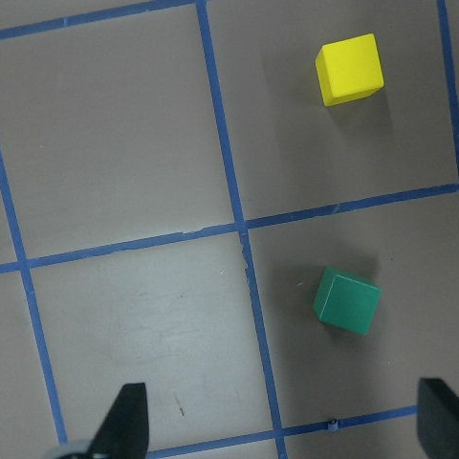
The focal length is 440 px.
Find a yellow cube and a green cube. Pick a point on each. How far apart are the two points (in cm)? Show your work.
Yellow cube: at (350, 70), depth: about 41.3 cm
Green cube: at (348, 303), depth: about 43.3 cm
Difference across the image: about 22.1 cm
Depth difference = 43.3 - 41.3 = 2.0 cm
Distance = sqrt(difference across the image^2 + depth difference^2) = sqrt(22.1^2 + 2.0^2) = 22.2 cm
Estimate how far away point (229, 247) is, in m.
0.478
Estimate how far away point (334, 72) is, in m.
0.414
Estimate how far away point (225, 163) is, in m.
0.469
